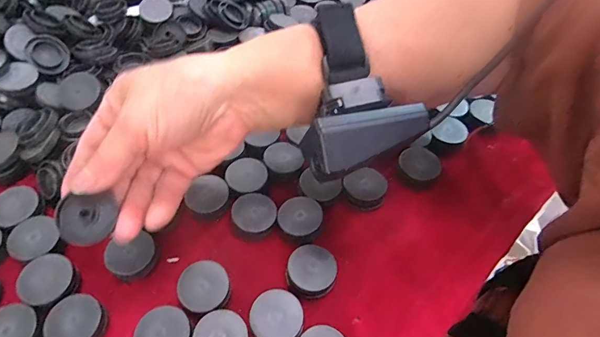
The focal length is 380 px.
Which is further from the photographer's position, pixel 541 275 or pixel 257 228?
pixel 257 228

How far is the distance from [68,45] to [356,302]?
0.326 metres

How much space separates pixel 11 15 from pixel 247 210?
28.3 cm

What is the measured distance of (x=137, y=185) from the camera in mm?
228

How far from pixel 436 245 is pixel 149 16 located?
0.342 metres

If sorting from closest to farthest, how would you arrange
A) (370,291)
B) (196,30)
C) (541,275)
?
(541,275) → (370,291) → (196,30)

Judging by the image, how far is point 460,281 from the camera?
26.6 centimetres

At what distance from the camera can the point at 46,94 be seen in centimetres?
30.5

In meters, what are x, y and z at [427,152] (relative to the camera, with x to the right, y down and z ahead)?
(0.105, -0.013, 0.314)

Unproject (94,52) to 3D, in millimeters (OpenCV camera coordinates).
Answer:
(-185, -104, 334)

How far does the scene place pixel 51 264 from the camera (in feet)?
0.783

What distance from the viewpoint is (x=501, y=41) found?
22.8cm

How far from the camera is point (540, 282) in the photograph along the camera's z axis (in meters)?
0.217

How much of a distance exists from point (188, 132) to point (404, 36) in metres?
0.135

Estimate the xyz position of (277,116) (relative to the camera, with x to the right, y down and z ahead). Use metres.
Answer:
(-0.014, -0.031, 0.228)

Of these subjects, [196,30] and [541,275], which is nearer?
[541,275]

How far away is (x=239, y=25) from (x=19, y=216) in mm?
263

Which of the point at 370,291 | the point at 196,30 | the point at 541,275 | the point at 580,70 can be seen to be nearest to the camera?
the point at 580,70

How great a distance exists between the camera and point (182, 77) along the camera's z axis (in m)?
0.196

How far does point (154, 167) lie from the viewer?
0.767 feet

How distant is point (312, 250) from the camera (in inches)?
10.04

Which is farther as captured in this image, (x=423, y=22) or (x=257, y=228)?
(x=257, y=228)

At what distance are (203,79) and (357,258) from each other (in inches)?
6.39
